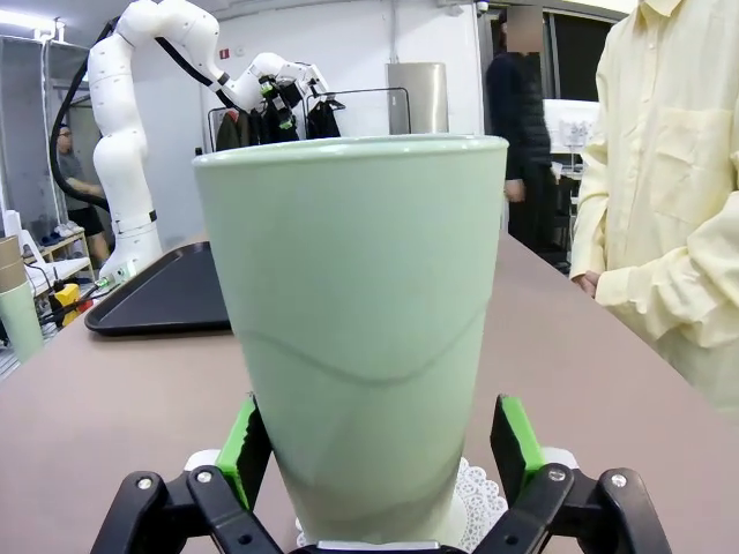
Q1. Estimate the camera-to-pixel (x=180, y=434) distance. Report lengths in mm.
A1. 233

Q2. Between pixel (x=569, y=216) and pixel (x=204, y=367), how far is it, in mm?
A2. 2945

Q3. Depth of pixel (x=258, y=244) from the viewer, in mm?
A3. 78

